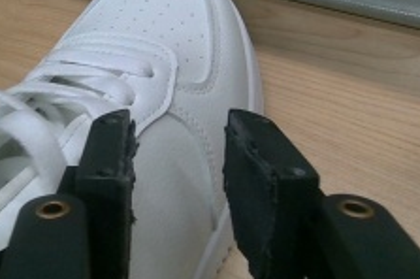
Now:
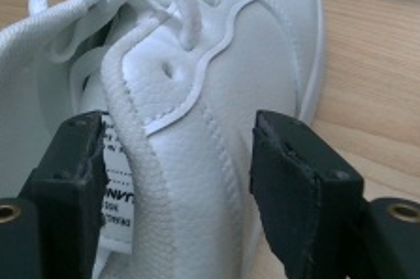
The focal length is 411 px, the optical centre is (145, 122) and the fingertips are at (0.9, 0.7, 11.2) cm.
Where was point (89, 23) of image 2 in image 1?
out of view
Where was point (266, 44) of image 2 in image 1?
[176, 161]
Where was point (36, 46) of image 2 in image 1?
out of view
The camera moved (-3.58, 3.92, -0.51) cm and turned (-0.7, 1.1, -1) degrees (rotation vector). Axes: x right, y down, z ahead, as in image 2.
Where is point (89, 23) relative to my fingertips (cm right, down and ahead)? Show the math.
In image 1: out of view, so can't triangulate
Estimated depth ~ 12.5 cm
Right of the camera = (x - centre x) * depth / focal length = (89 - 145) * 12.5 / 411 = -1.7 cm
Down from the camera = (y - centre y) * depth / focal length = (23 - 122) * 12.5 / 411 = -3.0 cm
Offset = (right, down, depth) - fingertips = (-1.7, -3.0, 12.5) - (0.9, 0.7, 11.2) = (-2.6, -3.7, 1.3) cm
If I closed now, would that point be between the fingertips? no
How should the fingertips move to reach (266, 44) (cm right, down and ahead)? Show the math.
In image 1: (176, 161)
Lens distortion: small
Without the rotation = (176, 161) rotated by (0.7, -1.1, 1) degrees = (167, 156)
Parallax in y = 156 - 44 = 112 px
Pixels from centre = 156 - 122 = 34 px
Depth = (focal length * move down - pixels from centre * move ahead) / parallax = (411 * 3.92 - 34 * (-0.51)) / 112 = (1611.12 - (-17.34)) / 112 = 1628.46 / 112 = 14.5 cm
Right of the camera = (x - centre x) * depth / focal length = (266 - 145) * 14.5 / 411 = 4.3 cm
Down from the camera = (y - centre y) * depth / focal length = (44 - 122) * 14.5 / 411 = -2.8 cm
Offset = (right, down, depth) - fingertips = (4.3, -2.8, 14.5) - (0.9, 0.7, 11.2) = (3.4, -3.5, 3.3) cm
If I closed now, would that point be between the fingertips? no
